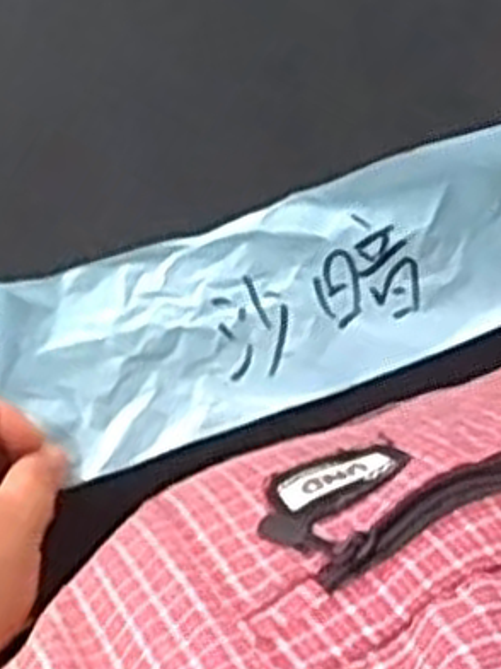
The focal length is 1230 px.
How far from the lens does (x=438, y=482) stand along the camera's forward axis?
0.992 feet

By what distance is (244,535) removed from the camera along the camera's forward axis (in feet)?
1.052

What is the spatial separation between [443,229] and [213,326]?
12.2cm

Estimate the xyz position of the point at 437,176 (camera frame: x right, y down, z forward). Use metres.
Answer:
(0.092, -0.078, 0.601)

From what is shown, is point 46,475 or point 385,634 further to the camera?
point 46,475

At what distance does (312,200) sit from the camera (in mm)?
611

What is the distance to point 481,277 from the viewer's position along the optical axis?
596 millimetres

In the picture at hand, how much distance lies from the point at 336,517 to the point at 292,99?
16.34 inches

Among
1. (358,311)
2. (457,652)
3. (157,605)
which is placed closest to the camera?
(457,652)

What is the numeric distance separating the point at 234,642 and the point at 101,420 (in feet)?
0.996

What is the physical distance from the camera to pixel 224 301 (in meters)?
0.596

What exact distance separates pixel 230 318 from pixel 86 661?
29.8 cm

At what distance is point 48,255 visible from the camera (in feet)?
2.097

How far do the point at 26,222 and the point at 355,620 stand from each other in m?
0.416

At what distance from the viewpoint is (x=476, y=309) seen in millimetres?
592

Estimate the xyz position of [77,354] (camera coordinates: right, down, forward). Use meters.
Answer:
(-0.082, 0.009, 0.588)

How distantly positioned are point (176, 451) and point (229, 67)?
240mm

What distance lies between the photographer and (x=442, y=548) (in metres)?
0.282

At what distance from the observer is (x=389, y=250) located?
0.600 m

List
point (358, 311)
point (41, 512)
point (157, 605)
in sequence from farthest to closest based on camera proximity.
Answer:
point (358, 311) > point (41, 512) > point (157, 605)

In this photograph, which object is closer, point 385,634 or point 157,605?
point 385,634

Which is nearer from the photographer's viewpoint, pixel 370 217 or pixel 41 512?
pixel 41 512

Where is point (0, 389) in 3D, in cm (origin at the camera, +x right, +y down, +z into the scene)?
(-11.5, 2.5, 57.5)
